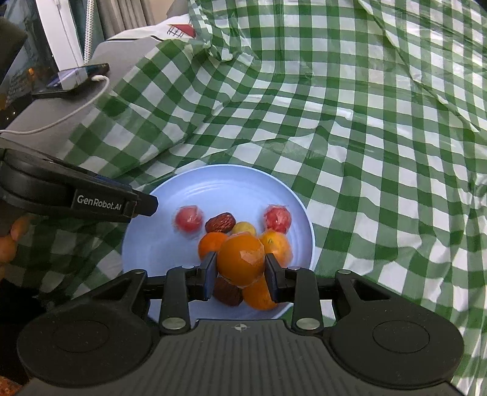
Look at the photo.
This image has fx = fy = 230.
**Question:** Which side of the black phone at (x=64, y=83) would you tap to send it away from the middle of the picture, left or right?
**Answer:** right

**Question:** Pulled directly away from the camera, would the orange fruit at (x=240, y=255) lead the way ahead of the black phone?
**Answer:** no

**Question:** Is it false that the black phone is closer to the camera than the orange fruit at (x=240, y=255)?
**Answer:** yes

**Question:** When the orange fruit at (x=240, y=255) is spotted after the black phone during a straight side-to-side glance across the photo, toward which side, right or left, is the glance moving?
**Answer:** right

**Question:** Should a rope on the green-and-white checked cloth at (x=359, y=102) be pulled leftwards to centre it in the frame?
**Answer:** yes

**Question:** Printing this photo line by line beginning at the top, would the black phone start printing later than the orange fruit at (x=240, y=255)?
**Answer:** no

